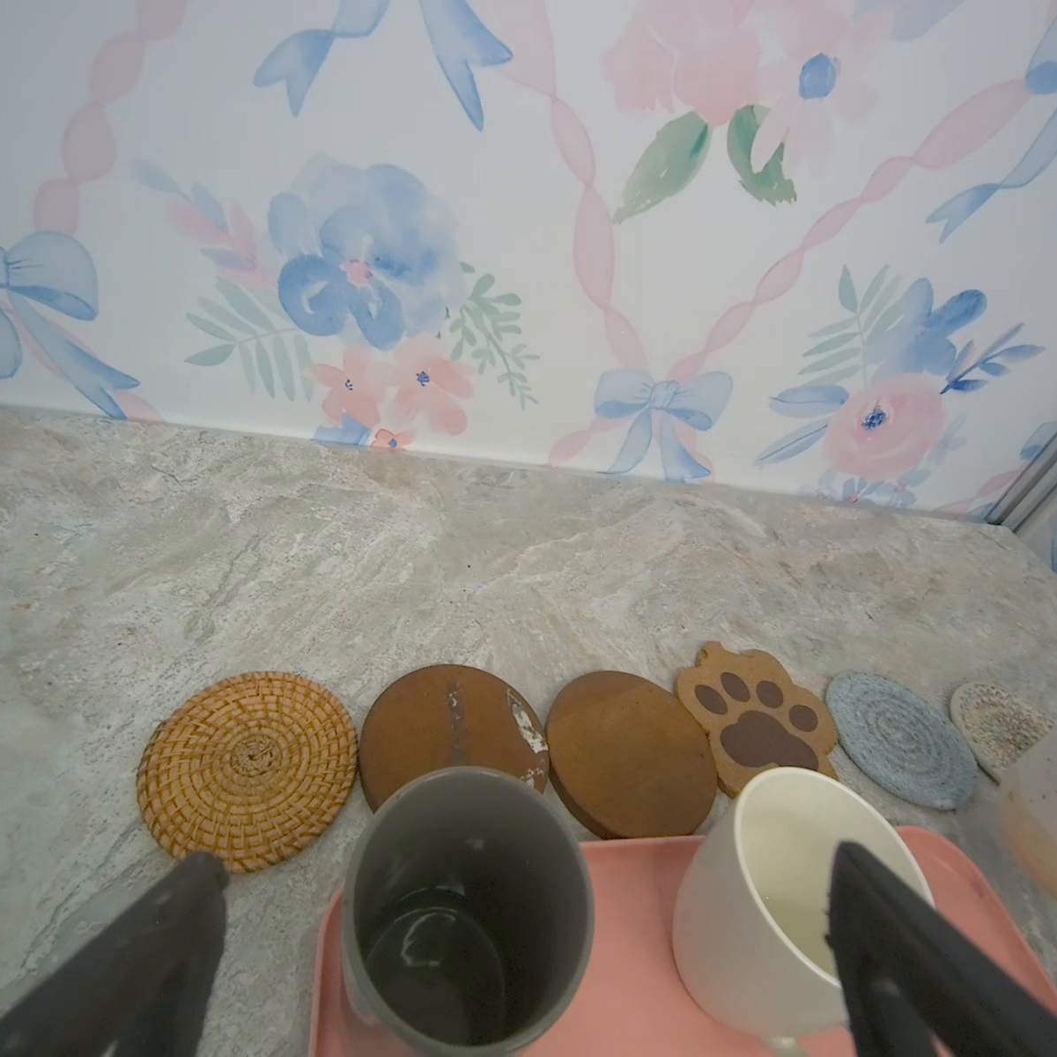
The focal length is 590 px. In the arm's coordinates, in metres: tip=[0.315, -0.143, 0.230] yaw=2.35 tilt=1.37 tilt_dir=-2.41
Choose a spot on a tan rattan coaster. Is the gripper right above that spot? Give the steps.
Tan rattan coaster: pixel (244, 776)
Spot straight below the gripper: below the image
Offset right in the image ≈ -0.096 m
Offset up in the image ≈ 0.133 m
Image right, in the arm's axes = (cos(yaw), sin(yaw)) = (cos(2.35), sin(2.35)) = (-0.703, 0.711)
Image up, in the arm's axes = (-sin(yaw), cos(yaw)) = (-0.711, -0.703)
Move = offset right × image right + offset up × image up = -0.096 × (-0.703, 0.711) + 0.133 × (-0.711, -0.703) = (-0.027, -0.162) m
Goal = tip + move = (0.315, -0.143) + (-0.027, -0.162) = (0.288, -0.305) m
Length of the move = √((-0.027)² + (-0.162)²) = 0.164 m
Lined up (within 0.02 m)? 0.164 ≥ 0.02, so no
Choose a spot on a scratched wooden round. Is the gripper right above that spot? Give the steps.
Scratched wooden round: pixel (450, 717)
Spot straight below the gripper: below the image
Offset right in the image ≈ 0.008 m
Offset up in the image ≈ 0.176 m
Image right, in the arm's axes = (cos(yaw), sin(yaw)) = (cos(2.35), sin(2.35)) = (-0.703, 0.711)
Image up, in the arm's axes = (-sin(yaw), cos(yaw)) = (-0.711, -0.703)
Move = offset right × image right + offset up × image up = 0.008 × (-0.703, 0.711) + 0.176 × (-0.711, -0.703) = (-0.131, -0.118) m
Goal = tip + move = (0.315, -0.143) + (-0.131, -0.118) = (0.184, -0.261) m
Length of the move = √((-0.131)² + (-0.118)²) = 0.176 m
Lined up (within 0.02 m)? 0.176 ≥ 0.02, so no
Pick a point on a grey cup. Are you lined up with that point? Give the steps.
Grey cup: pixel (468, 900)
Spot straight below the gripper: below the image
Offset right in the image ≈ 0.023 m
Offset up in the image ≈ 0.077 m
Image right, in the arm's axes = (cos(yaw), sin(yaw)) = (cos(2.35), sin(2.35)) = (-0.703, 0.711)
Image up, in the arm's axes = (-sin(yaw), cos(yaw)) = (-0.711, -0.703)
Move = offset right × image right + offset up × image up = 0.023 × (-0.703, 0.711) + 0.077 × (-0.711, -0.703) = (-0.071, -0.038) m
Goal = tip + move = (0.315, -0.143) + (-0.071, -0.038) = (0.244, -0.181) m
Length of the move = √((-0.071)² + (-0.038)²) = 0.081 m
Lined up (within 0.02 m)? 0.081 ≥ 0.02, so no
